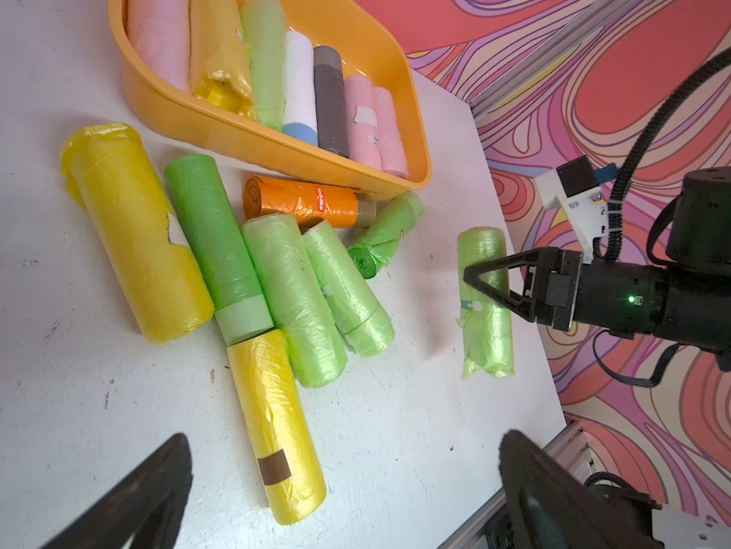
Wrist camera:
**If the arm reached for the image centre instead of the yellow roll located at column 115, row 187, which way would it be off from the yellow roll located at column 115, row 187, right or left?**
Right.

**Which way should the camera turn, right or left, for the yellow roll located at column 115, row 187 to leave the frame before whatever is at the centre of the current view does?**
Right.

**Moving the orange roll located at column 314, row 202 and the yellow roll located at column 115, row 187 only sideways so that one eclipses the other as seen from the camera, which does the eclipsing, the yellow roll located at column 115, row 187 or the orange roll located at column 314, row 202?**
The yellow roll.

